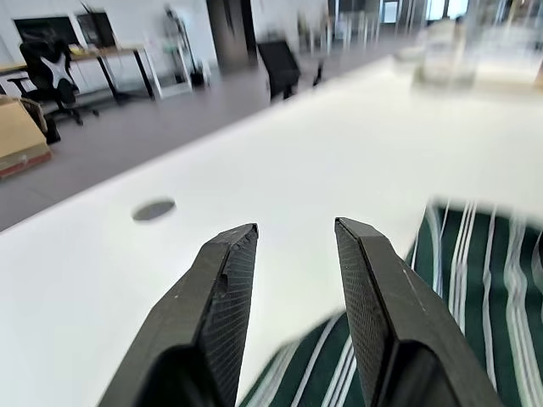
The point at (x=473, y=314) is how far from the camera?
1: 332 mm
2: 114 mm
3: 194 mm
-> 3
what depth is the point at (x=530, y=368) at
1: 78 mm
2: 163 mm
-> 2
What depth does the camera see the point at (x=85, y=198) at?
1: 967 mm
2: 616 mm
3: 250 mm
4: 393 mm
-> 4
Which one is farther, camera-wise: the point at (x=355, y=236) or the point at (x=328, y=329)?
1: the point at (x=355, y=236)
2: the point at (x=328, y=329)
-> 2
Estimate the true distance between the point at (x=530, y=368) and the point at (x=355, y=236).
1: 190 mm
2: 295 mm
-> 1
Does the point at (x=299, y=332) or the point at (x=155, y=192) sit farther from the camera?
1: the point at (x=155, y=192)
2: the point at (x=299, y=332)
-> 1
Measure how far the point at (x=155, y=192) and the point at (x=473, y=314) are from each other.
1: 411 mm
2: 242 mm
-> 1
